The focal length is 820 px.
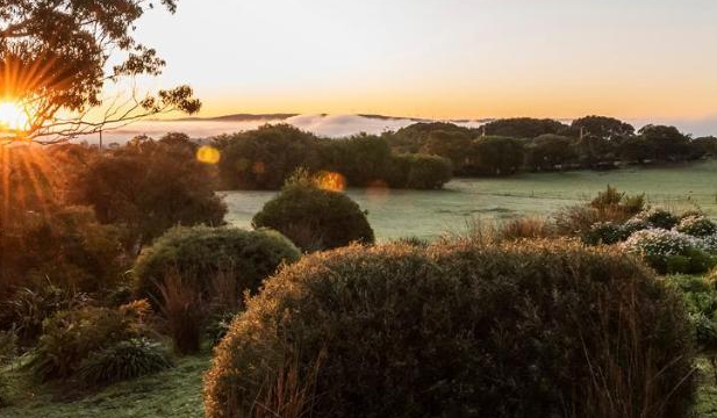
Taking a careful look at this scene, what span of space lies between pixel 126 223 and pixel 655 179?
25734 mm

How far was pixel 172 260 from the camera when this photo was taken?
1096 centimetres

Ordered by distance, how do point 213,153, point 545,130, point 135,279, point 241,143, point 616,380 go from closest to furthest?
point 616,380
point 135,279
point 213,153
point 241,143
point 545,130

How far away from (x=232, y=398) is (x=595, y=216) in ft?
54.3

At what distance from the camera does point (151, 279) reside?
1102 centimetres

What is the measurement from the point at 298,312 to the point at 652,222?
14.9 metres

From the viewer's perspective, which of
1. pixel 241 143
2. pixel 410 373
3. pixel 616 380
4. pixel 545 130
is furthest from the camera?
pixel 545 130

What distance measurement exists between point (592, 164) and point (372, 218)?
18051mm

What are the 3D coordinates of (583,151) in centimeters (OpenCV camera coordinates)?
(1096, -278, 3874)

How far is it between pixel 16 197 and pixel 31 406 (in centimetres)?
757

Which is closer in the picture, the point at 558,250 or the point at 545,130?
the point at 558,250

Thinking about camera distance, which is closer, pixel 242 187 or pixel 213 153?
pixel 213 153

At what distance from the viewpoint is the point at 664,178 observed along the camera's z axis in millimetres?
35734

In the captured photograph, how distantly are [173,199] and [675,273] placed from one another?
33.5 feet

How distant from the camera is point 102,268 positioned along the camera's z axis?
1365 cm

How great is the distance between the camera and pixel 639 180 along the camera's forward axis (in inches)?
1397

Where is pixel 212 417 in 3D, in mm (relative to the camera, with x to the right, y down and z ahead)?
(-692, 1006, 4207)

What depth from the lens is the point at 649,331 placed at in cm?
399

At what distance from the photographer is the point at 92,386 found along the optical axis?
778 centimetres

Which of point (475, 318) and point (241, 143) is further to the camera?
point (241, 143)

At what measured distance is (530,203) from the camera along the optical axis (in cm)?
2628

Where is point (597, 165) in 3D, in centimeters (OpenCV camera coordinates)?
(1165, -210, 3877)

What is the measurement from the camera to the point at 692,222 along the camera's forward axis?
16.6 metres
